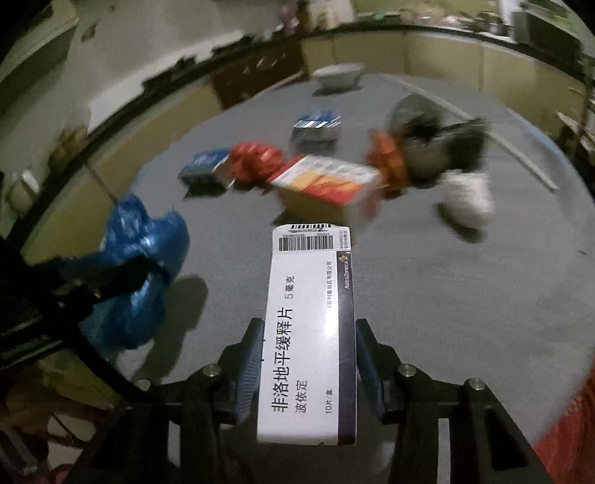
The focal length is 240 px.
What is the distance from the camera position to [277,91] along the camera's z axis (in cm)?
62.0

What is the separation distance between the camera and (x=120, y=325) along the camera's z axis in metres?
0.11

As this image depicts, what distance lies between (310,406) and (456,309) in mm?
116

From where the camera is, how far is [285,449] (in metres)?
0.11

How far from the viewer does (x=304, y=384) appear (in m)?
0.09

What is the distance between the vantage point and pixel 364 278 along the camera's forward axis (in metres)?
0.17

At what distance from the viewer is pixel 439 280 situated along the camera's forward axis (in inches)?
5.93

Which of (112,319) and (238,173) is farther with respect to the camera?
(238,173)

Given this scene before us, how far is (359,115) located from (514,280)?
1.093 ft

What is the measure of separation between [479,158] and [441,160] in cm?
7.4

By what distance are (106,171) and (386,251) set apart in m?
0.61

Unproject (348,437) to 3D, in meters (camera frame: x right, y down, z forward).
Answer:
(0.020, 0.080, 0.074)

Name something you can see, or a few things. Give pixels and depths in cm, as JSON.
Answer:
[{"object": "orange-and-white carton", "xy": [326, 181], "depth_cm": 18.8}, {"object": "white medicine box", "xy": [310, 333], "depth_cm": 10.0}, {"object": "red bag", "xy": [257, 161], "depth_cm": 27.0}]

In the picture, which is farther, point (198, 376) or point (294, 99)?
point (294, 99)

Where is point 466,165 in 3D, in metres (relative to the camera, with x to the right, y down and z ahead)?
(0.186, -0.089, 0.213)

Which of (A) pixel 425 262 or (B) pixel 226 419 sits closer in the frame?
(B) pixel 226 419

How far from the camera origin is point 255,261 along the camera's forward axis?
8.23 inches

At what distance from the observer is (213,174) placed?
0.29 meters
